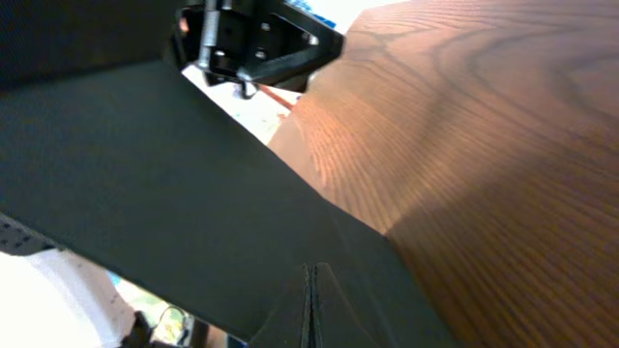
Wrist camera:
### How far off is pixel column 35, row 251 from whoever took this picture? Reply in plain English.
In this image, the depth of pixel column 35, row 251 is roughly 36.7 cm.

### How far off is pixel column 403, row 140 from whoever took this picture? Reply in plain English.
In this image, the depth of pixel column 403, row 140 is roughly 38.1 cm.

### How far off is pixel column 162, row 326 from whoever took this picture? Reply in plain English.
In this image, the depth of pixel column 162, row 326 is roughly 60.4 cm.

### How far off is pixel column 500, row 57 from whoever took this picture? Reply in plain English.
In this image, the depth of pixel column 500, row 57 is roughly 31.2 cm.

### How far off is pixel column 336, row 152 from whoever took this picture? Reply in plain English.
In this image, the depth of pixel column 336, row 152 is roughly 52.7 cm.

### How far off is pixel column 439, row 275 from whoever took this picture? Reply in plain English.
In this image, the depth of pixel column 439, row 275 is roughly 24.6 cm.

